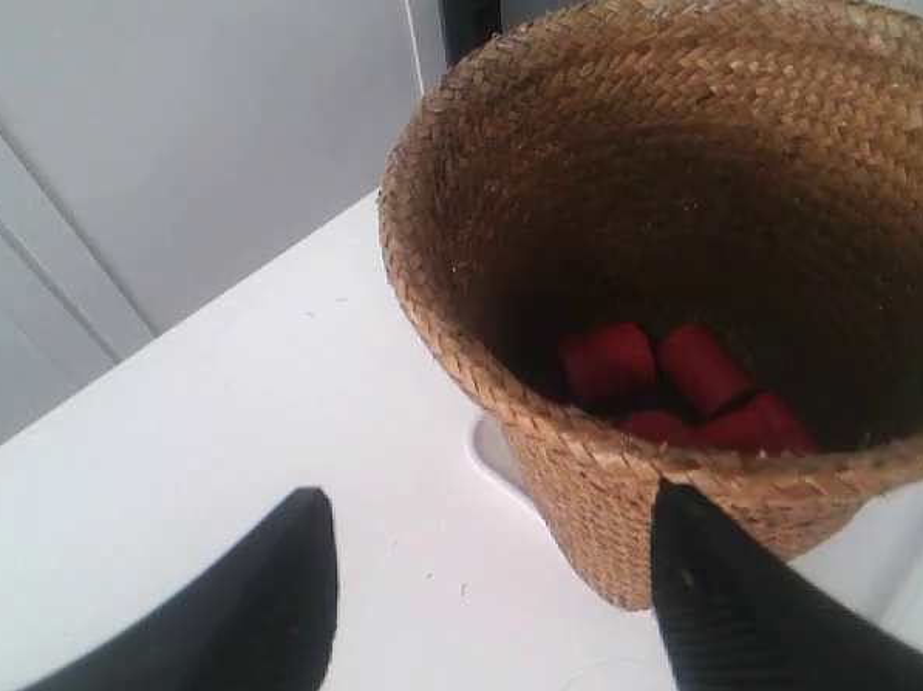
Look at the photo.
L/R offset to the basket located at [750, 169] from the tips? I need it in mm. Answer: Right 141 millimetres
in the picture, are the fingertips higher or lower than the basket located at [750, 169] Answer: Lower
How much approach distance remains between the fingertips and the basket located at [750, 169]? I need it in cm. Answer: 31.2 centimetres
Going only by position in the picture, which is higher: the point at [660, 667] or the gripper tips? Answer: The gripper tips
